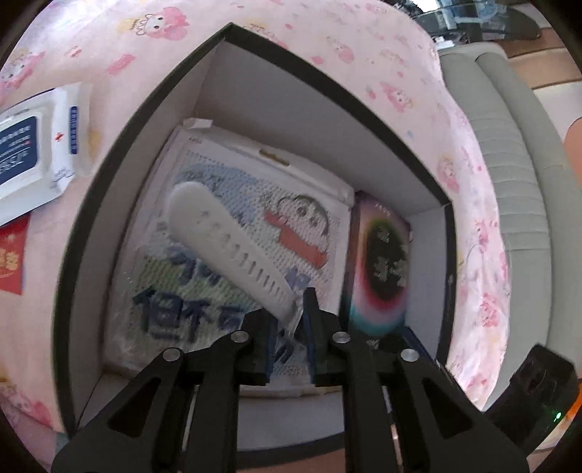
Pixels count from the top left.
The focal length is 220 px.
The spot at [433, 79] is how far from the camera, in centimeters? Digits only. 44.4
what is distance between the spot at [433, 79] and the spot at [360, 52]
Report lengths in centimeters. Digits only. 35.3
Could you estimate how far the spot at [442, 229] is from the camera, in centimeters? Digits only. 20.3
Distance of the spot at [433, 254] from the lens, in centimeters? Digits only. 20.9
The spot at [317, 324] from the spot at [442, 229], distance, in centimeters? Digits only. 20.1
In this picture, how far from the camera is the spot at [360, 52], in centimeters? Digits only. 31.4
